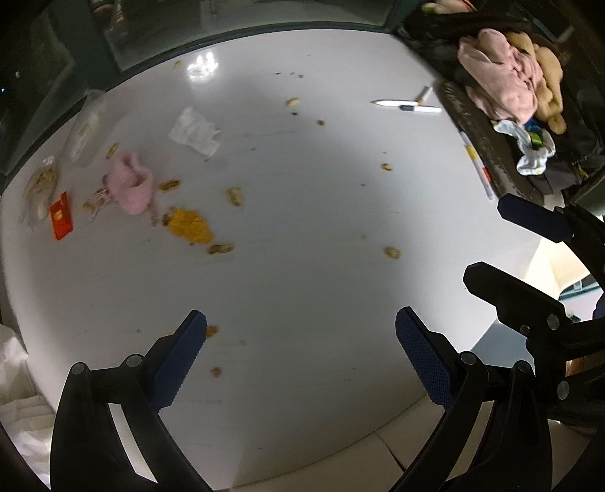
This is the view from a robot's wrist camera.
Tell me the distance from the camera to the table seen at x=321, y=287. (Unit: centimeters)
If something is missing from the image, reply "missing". 26.8
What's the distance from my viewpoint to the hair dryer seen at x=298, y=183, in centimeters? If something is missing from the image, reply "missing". missing
